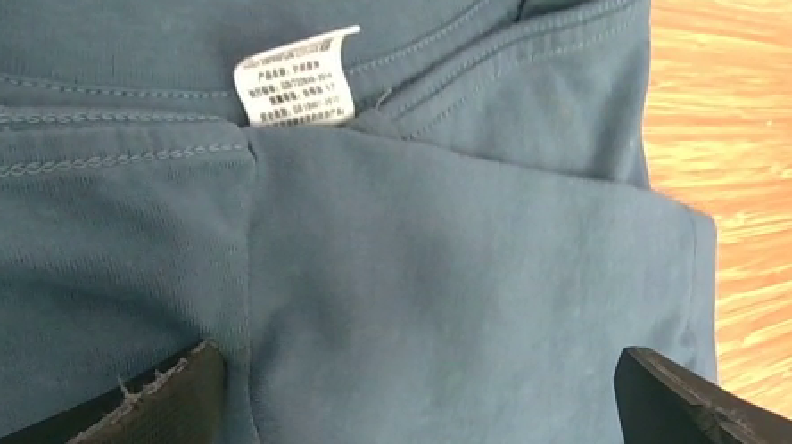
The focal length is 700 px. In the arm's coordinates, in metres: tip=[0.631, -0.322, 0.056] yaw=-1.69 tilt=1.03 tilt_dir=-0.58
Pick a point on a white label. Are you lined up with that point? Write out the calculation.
White label: at (291, 84)
Where the gripper would land if lowered vertically: (371, 343)
Error right in the picture ≈ -0.021 m
Error up in the picture ≈ 0.058 m
Picture right, in the arm's axes = (cos(yaw), sin(yaw)) = (cos(-1.69), sin(-1.69)) = (-0.119, -0.993)
Picture up, in the arm's axes = (-sin(yaw), cos(yaw)) = (0.993, -0.119)
Move = error right × picture right + error up × picture up = -0.021 × (-0.119, -0.993) + 0.058 × (0.993, -0.119) = (0.060, 0.014) m
Target = tip + move = (0.631, -0.322) + (0.060, 0.014) = (0.691, -0.308) m
Distance to move = √(0.060² + 0.014²) = 0.062 m
Lined up (within 0.02 m)? 0.062 ≥ 0.02, so no
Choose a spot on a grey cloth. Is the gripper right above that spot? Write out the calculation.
Grey cloth: at (423, 279)
Where the gripper would land if lowered vertically: (371, 343)
Error right in the picture ≈ 0.014 m
Error up in the picture ≈ 0.016 m
Picture right, in the arm's axes = (cos(yaw), sin(yaw)) = (cos(-1.69), sin(-1.69)) = (-0.119, -0.993)
Picture up, in the arm's axes = (-sin(yaw), cos(yaw)) = (0.993, -0.119)
Move = error right × picture right + error up × picture up = 0.014 × (-0.119, -0.993) + 0.016 × (0.993, -0.119) = (0.014, -0.016) m
Target = tip + move = (0.631, -0.322) + (0.014, -0.016) = (0.645, -0.338) m
Distance to move = √(0.014² + (-0.016)²) = 0.021 m
Lined up (within 0.02 m)? 0.021 ≥ 0.02, so no
